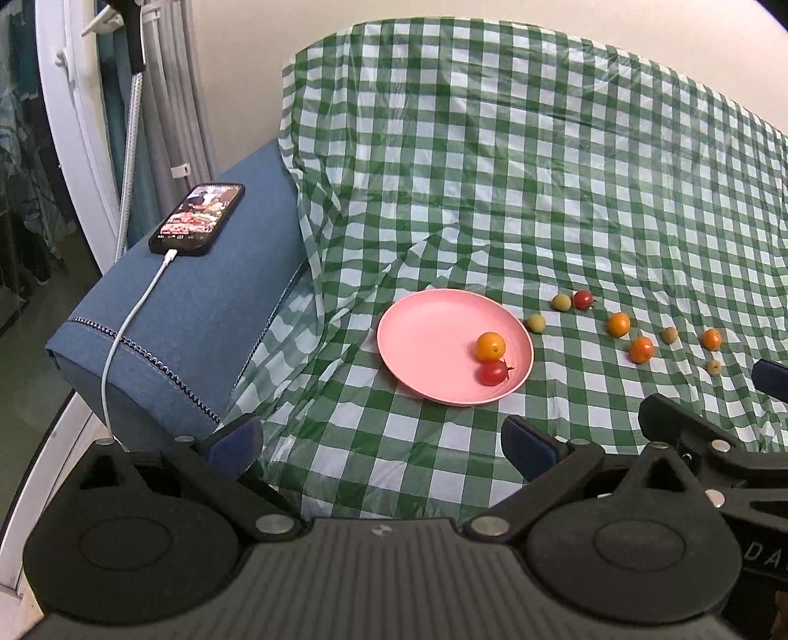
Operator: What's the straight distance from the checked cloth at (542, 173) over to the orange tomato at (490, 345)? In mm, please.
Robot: 425
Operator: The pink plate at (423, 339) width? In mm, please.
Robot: 197
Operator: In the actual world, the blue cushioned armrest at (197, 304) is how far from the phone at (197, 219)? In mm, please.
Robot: 124
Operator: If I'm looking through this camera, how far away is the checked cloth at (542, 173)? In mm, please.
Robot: 629
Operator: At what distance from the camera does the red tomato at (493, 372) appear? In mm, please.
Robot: 412
